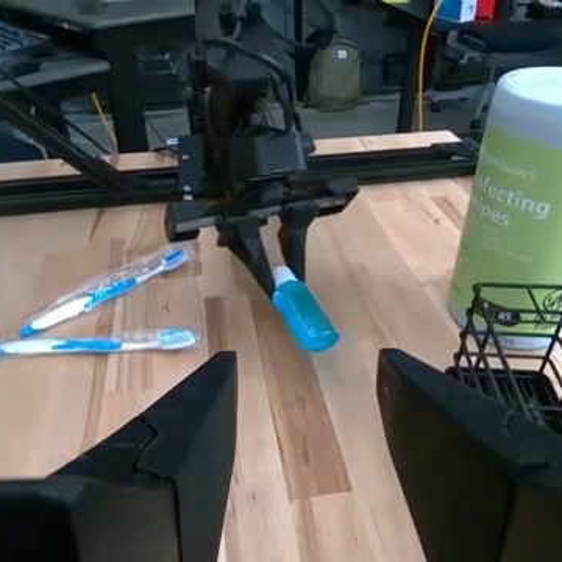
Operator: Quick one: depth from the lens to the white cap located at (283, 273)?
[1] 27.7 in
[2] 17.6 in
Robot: 2
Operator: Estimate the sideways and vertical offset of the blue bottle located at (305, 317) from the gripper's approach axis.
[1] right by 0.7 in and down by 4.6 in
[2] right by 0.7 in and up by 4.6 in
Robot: 1
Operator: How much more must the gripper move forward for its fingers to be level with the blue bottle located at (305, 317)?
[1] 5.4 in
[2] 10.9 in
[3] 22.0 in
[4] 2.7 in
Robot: 2
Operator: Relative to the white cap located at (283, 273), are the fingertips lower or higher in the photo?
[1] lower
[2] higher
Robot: 1
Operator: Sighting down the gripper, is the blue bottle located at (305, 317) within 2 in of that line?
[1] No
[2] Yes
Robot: 1
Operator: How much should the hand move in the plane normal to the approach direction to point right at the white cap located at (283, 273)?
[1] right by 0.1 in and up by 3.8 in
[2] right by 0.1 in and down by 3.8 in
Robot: 2
